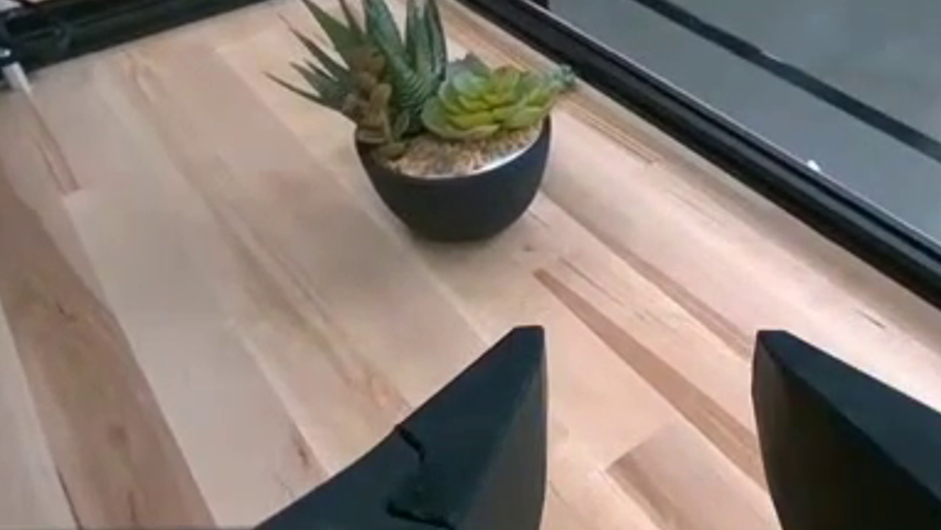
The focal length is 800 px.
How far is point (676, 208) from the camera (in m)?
0.455
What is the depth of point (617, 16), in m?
2.515
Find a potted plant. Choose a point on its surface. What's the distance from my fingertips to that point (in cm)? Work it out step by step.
Where the fingertips would meet: pixel (664, 355), depth ≈ 10.9 cm
Potted plant: pixel (449, 119), depth ≈ 39.6 cm
Forward = object depth − fingertip depth = 39.6 − 10.9 = 28.7 cm
Right of the fingertips ≈ -7.8 cm
Down from the fingertips ≈ -6.8 cm
Total distance = √(forward² + right² + down²) = √(28.7² + (-7.8)² + (-6.8)²) = 30.5 cm
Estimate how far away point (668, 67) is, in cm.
227.4
